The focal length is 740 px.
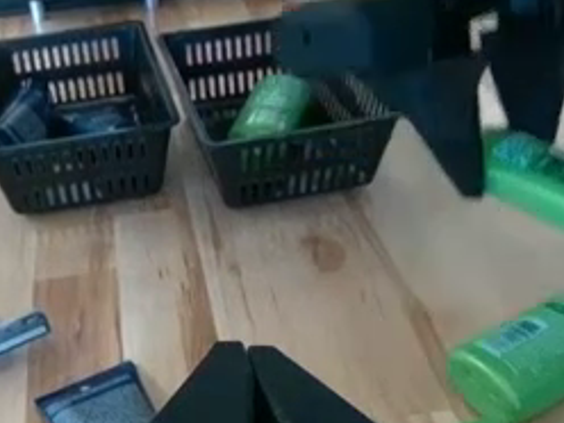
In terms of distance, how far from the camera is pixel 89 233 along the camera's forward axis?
1.324ft

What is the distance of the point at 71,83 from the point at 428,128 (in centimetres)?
27.1

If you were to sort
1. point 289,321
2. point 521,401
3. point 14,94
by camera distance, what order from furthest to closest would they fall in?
point 14,94 > point 289,321 > point 521,401

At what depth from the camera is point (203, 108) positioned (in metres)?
0.506

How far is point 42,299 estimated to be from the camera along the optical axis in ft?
1.174

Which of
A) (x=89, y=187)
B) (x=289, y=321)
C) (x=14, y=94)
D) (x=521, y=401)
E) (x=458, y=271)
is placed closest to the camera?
(x=521, y=401)

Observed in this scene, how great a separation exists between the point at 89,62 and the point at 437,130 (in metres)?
0.267

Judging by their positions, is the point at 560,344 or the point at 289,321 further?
the point at 289,321

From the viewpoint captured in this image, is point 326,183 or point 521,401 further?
point 326,183

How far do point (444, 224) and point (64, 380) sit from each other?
218 millimetres

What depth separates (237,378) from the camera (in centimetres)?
9.2

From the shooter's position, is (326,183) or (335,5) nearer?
(335,5)

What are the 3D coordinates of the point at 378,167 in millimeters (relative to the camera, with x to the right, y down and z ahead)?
(56, -26, 460)

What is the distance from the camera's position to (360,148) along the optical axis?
41.1 centimetres

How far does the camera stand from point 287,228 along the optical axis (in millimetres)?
407

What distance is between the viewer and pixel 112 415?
11.03 inches

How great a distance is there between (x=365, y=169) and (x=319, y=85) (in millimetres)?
103

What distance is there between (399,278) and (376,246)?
2.7cm

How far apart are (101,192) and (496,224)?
0.713 feet

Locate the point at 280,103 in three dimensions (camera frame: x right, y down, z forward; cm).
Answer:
(-0.2, -6.7, 47.0)

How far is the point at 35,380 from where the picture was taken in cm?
31.3

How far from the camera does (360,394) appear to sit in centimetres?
31.3

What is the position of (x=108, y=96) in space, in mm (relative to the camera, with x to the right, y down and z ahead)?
(-125, -82, 521)
